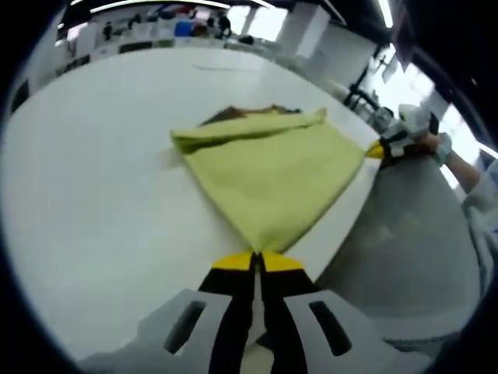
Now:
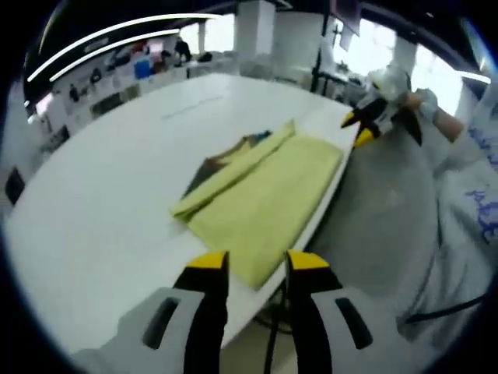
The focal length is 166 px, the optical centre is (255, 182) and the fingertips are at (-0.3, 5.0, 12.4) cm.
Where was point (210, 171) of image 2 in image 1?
[231, 117]
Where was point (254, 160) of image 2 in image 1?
[279, 125]
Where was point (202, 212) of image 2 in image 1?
[210, 152]
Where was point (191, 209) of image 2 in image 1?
[199, 142]
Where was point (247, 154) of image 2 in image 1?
[274, 118]
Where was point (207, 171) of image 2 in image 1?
[228, 116]
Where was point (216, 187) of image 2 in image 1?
[237, 133]
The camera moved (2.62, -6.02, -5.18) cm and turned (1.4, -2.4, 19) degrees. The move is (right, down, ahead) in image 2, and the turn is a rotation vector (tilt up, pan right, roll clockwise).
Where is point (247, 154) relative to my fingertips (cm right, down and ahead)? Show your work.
Match in image 1: (274, 118)
Lens distortion: too large to triangulate
Depth ≈ 34.1 cm
Right of the camera = (x - centre x) × depth / focal length = (247 - 255) × 34.1 / 166 = -1.6 cm
Down from the camera = (y - centre y) × depth / focal length = (154 - 182) × 34.1 / 166 = -5.8 cm
Offset = (right, down, depth) - fingertips = (-1.6, -5.8, 34.1) - (-0.3, 5.0, 12.4) = (-1.3, -10.8, 21.7) cm
Is that point where the fingertips would close? no
